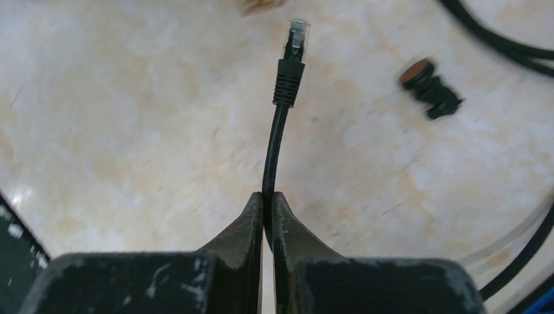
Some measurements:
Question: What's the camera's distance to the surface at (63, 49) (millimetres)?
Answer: roughly 210 mm

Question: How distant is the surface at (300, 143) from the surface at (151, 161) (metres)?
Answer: roughly 0.112 m

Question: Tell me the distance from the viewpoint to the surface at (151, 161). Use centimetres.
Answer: roughly 21.2 cm

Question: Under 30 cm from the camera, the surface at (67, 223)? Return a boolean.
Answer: true

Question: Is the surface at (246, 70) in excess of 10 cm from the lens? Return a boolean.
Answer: true

